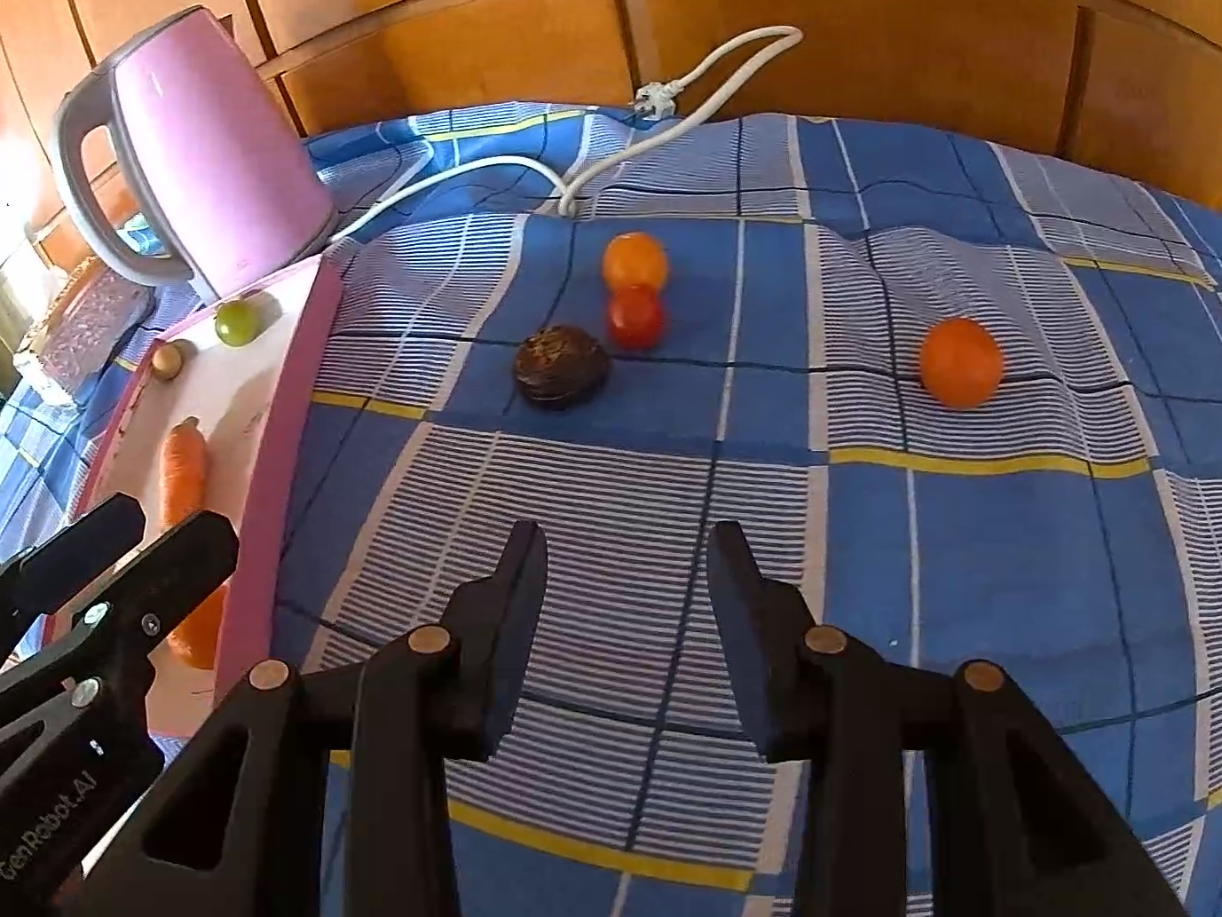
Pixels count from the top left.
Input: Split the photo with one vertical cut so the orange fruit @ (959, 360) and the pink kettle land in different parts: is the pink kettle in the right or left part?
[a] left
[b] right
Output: a
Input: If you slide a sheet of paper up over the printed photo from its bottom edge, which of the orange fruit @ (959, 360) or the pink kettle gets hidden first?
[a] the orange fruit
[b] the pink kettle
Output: a
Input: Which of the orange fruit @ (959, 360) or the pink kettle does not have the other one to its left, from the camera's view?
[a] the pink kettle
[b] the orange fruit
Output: a
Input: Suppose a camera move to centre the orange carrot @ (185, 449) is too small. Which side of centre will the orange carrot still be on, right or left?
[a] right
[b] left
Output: b
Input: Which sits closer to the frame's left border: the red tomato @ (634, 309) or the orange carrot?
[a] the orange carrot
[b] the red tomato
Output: a
